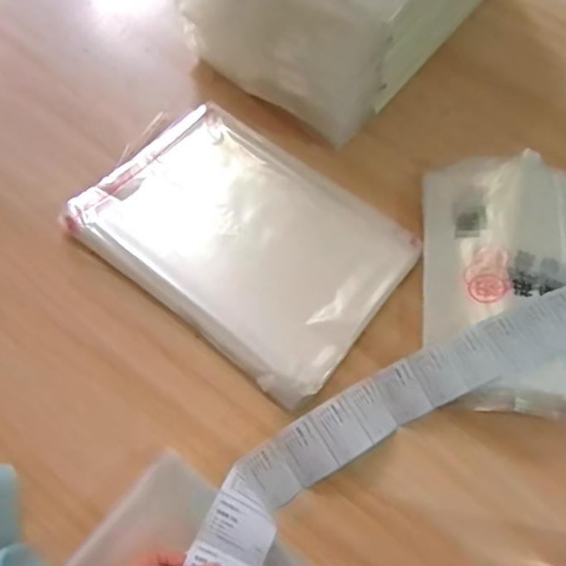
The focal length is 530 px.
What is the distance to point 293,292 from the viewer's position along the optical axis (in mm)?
593

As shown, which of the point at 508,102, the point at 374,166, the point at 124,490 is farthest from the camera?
the point at 508,102

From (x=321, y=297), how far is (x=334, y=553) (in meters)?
0.261

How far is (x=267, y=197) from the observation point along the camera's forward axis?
0.658 metres

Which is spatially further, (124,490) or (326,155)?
(326,155)

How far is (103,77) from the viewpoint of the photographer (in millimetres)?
771

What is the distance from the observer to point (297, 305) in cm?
58.7

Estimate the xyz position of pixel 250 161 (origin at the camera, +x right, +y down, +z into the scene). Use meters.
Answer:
(-0.041, -0.155, 0.684)

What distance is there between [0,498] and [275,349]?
0.975 feet

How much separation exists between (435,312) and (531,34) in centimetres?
52.8

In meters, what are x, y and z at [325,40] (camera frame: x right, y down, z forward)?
(0.047, -0.267, 0.600)

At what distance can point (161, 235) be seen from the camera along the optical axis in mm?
622

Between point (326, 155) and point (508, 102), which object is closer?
point (326, 155)

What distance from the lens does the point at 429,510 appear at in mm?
525

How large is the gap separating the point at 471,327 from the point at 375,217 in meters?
0.181

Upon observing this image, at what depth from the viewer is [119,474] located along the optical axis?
0.504 meters

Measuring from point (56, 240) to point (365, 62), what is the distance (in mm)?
408

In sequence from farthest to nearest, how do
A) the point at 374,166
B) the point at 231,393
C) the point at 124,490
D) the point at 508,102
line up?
the point at 508,102, the point at 374,166, the point at 231,393, the point at 124,490

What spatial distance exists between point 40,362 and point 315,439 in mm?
306

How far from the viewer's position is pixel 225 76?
2.460 ft

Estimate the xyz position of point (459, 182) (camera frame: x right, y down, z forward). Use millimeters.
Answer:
(223, -126, 685)

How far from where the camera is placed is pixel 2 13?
786mm

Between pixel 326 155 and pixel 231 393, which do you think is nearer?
pixel 231 393
